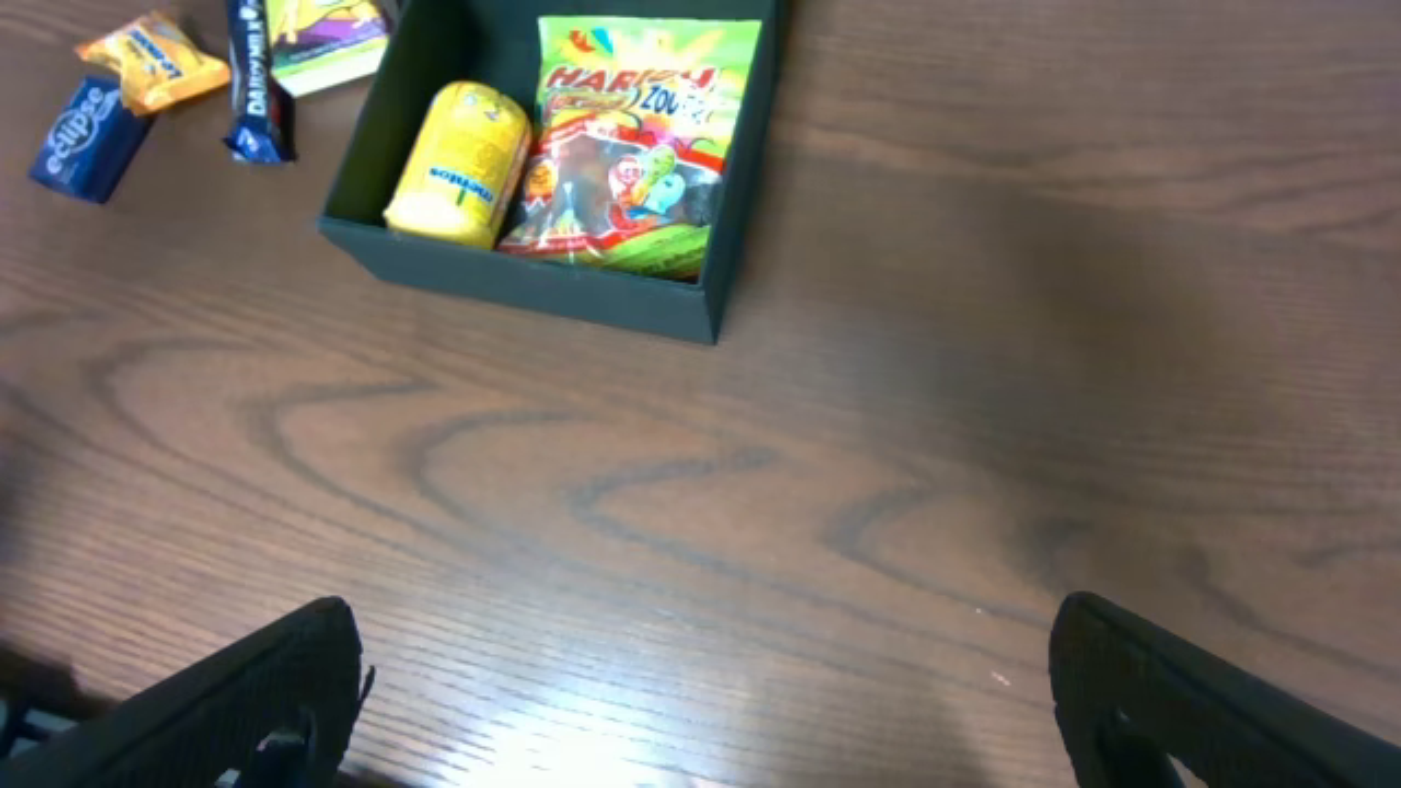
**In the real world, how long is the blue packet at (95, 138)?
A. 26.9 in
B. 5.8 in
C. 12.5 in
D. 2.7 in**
D

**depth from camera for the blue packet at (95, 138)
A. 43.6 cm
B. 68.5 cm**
A

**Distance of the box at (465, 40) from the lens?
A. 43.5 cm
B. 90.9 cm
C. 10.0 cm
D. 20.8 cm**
A

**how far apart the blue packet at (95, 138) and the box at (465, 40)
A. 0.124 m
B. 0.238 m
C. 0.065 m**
B

